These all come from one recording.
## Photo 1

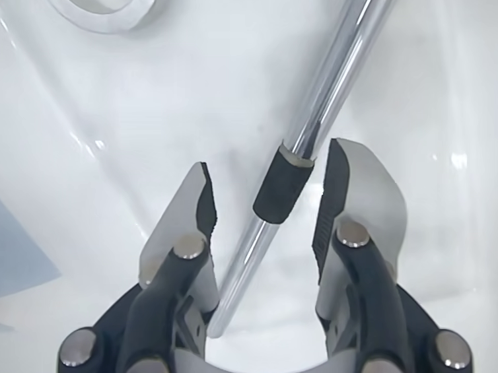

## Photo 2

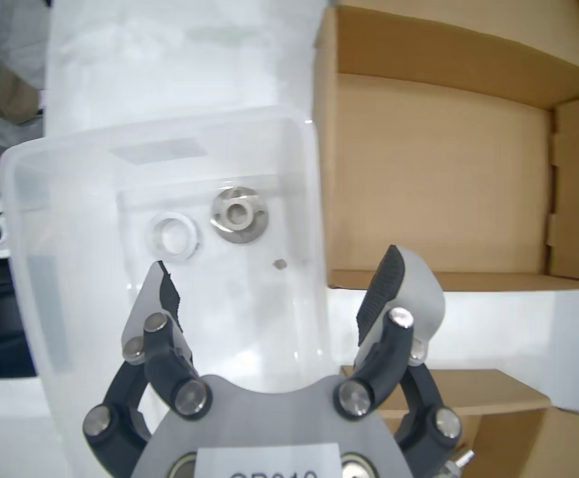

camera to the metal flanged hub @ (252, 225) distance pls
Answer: 22.7 cm
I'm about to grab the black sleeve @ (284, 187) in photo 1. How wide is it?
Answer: 1.9 cm
